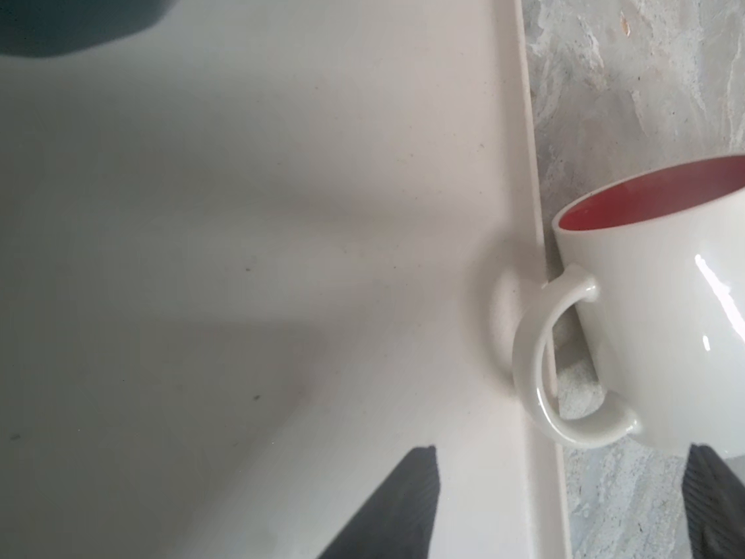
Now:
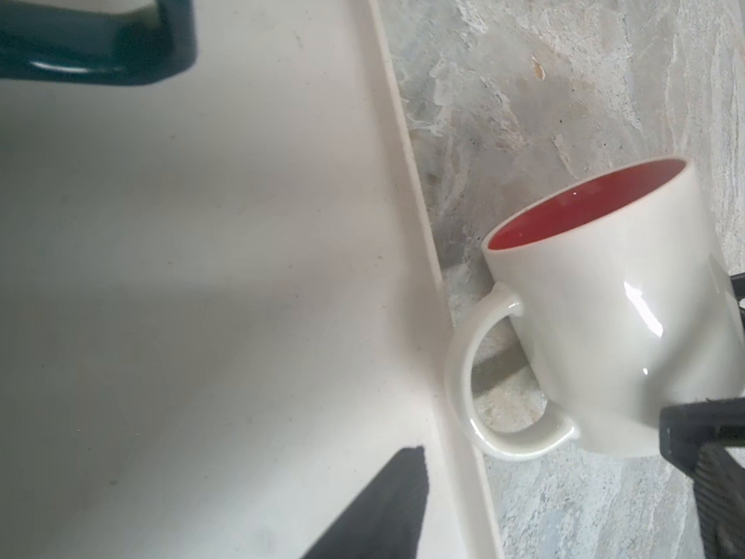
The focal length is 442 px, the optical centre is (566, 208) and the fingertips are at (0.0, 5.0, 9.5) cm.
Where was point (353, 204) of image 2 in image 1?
[465, 89]
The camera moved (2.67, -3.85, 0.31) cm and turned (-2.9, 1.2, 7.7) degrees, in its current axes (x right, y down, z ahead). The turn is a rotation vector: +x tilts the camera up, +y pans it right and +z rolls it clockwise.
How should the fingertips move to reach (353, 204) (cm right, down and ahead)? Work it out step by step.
In image 1: (465, 89)
Lens distortion: small
With the camera's turn undone = (465, 89) rotated by (2.9, -1.2, -7.7) degrees = (437, 80)
Disparity in y = 80 - 204 = -124 px
Pixels from centre = 80 - 208 = -128 px
Depth = (focal length * move down - pixels from centre * move ahead) / disparity = (442 * (-3.85) - (-128) * 0.31) / (-124) = (-1701.7 - (-39.68)) / (-124) = -1662.02 / (-124) = 13.4 cm
Right of the camera = (x - centre x) * depth / focal length = (353 - 566) * 13.4 / 442 = -6.5 cm
Down from the camera = (y - centre y) * depth / focal length = (204 - 208) * 13.4 / 442 = -0.1 cm
From the fingertips = (right, down, depth) - fingertips = (-6.5, -0.1, 13.4) - (0.0, 5.0, 9.5) = (-6.5, -5.1, 3.9) cm
Between the fingers? no
